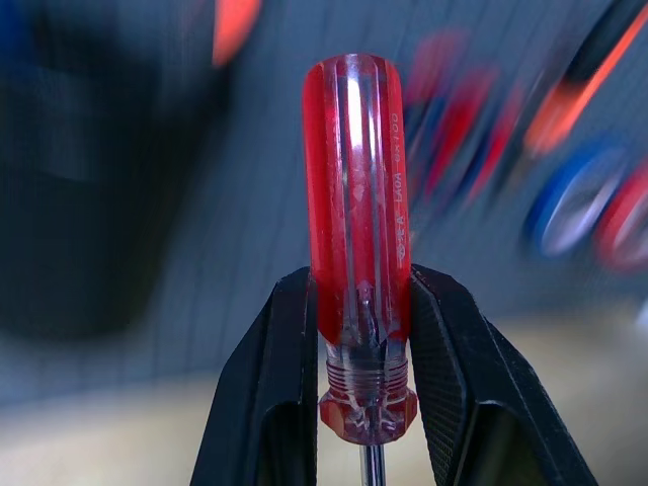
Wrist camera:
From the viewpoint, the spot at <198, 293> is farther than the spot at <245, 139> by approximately 5.7 centimetres.
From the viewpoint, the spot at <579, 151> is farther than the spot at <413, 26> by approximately 12.7 centimetres.
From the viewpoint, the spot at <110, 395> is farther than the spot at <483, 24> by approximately 6.9 centimetres.
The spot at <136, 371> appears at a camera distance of 31.4 centimetres.
